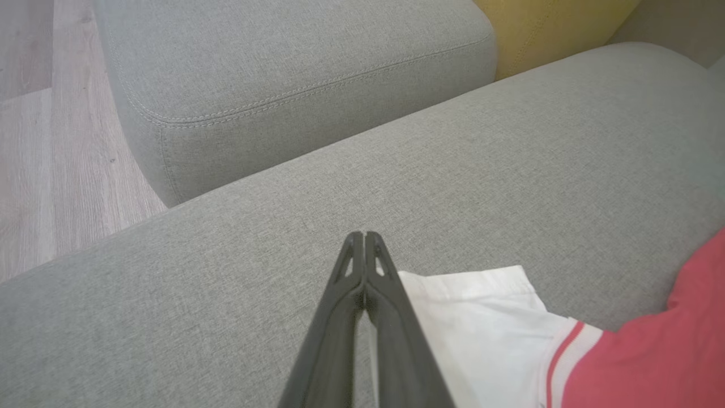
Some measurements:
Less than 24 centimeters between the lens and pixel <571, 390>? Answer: yes
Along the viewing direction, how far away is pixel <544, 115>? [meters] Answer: 0.259 meters
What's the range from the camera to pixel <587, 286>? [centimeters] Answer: 17.3 centimeters
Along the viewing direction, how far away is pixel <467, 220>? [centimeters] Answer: 19.3 centimeters
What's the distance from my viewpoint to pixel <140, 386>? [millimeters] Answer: 137 millimeters
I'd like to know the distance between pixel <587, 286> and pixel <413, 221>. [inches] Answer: 4.7 inches
